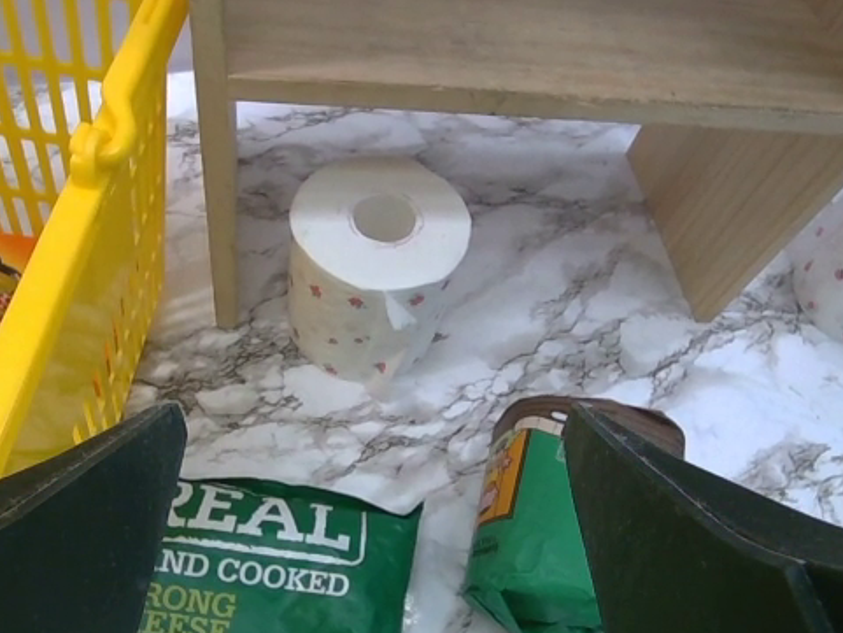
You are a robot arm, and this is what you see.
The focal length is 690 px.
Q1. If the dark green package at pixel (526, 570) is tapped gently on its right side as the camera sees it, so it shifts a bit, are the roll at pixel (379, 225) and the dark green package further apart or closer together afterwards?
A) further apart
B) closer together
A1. B

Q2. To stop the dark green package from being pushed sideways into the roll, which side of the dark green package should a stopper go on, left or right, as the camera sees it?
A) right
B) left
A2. B

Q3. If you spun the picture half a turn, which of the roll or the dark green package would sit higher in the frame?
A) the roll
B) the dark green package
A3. B

